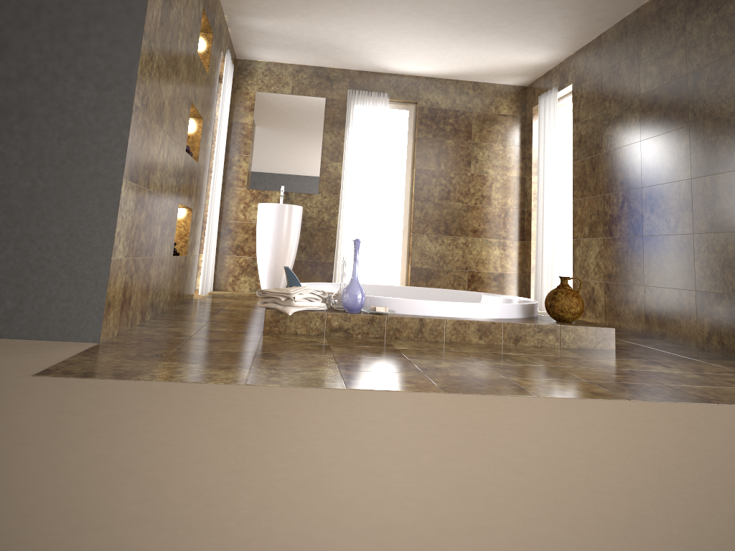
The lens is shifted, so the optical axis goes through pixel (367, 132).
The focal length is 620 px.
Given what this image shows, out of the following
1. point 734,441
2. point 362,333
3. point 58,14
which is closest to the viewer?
point 734,441

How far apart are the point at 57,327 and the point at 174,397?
1.14 meters

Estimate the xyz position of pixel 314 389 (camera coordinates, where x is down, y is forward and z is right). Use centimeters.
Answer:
(84, 204, -17)

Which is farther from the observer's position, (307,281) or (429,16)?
(307,281)

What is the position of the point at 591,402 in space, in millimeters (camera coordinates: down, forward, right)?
(916, 2105, 759)

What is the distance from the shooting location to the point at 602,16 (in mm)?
5112

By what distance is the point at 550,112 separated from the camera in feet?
20.9

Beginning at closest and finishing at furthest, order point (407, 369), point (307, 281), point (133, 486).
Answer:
point (133, 486) < point (407, 369) < point (307, 281)

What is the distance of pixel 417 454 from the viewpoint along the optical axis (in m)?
1.42

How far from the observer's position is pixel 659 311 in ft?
14.1

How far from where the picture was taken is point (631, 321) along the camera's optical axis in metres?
4.62

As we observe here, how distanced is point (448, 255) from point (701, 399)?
4.50m

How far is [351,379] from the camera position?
2235 mm

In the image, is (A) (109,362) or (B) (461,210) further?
(B) (461,210)

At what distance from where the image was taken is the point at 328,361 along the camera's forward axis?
2562mm

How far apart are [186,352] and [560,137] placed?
5.23 m

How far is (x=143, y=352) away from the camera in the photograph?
2.50 meters

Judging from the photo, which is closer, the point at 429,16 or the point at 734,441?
the point at 734,441

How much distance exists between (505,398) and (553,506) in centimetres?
95

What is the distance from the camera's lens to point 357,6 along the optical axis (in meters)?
5.23

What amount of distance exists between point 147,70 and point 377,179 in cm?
398

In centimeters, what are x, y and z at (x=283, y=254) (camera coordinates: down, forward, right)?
(120, 615, -84)

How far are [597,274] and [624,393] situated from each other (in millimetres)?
3066
